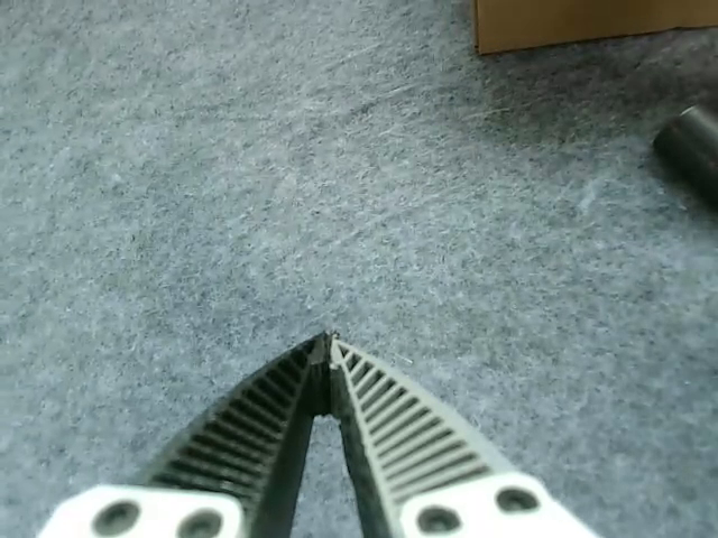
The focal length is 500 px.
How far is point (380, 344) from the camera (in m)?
0.166
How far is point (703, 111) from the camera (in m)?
0.147
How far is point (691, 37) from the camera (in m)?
0.168
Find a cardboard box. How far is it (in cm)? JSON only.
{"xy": [507, 25], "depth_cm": 17.1}
